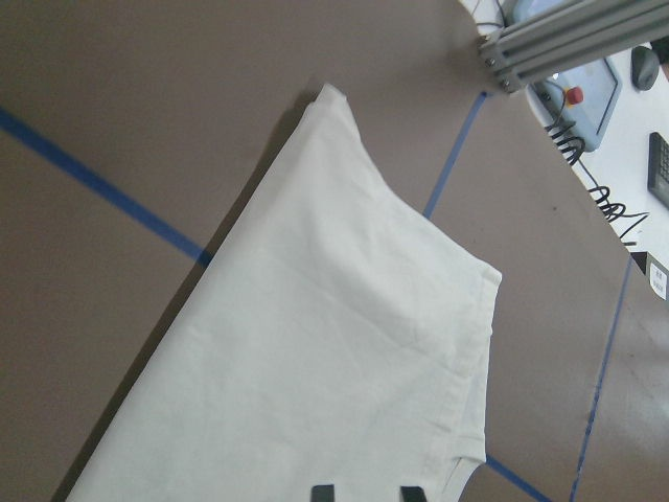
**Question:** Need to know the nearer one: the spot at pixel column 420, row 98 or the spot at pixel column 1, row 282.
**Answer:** The spot at pixel column 1, row 282

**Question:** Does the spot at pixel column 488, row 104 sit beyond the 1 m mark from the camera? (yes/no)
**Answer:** No

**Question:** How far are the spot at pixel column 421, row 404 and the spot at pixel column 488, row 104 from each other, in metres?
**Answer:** About 0.337 m

